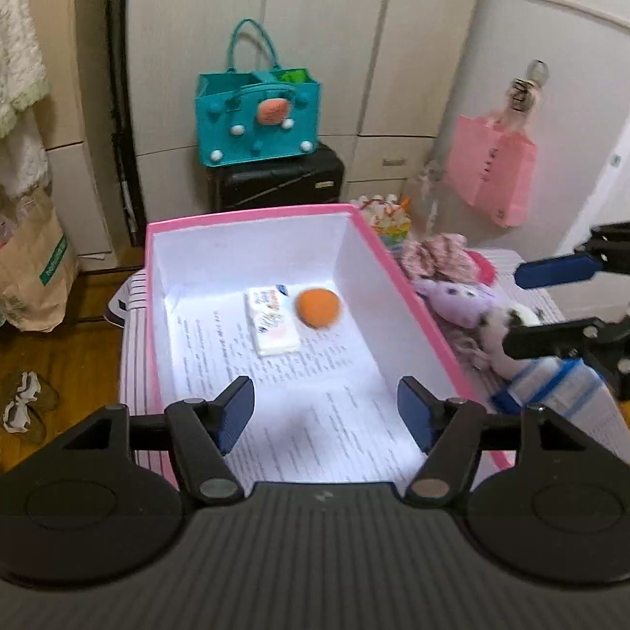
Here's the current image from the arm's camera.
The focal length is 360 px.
**I'm trying to figure out if the brown paper bag @ (x=28, y=278) or the orange egg-shaped sponge @ (x=316, y=305) is closer to the camera. Which?**
the orange egg-shaped sponge

**For my lab report, what is the width of the orange egg-shaped sponge @ (x=316, y=305)? A rough figure will do.**
5 centimeters

**Could you estimate how far the pink bag @ (x=491, y=163) is from the camera? A rough figure will do.**
91 centimeters

